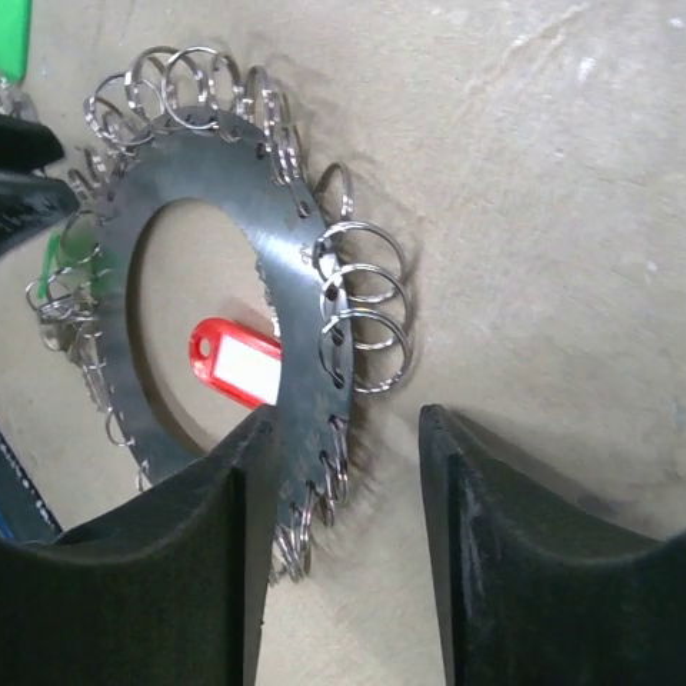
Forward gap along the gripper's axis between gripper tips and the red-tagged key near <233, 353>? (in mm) 34 mm
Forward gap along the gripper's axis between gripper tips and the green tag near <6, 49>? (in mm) 174 mm
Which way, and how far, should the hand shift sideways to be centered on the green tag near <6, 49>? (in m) left: 0.143 m
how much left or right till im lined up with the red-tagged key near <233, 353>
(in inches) left: 1.4 in
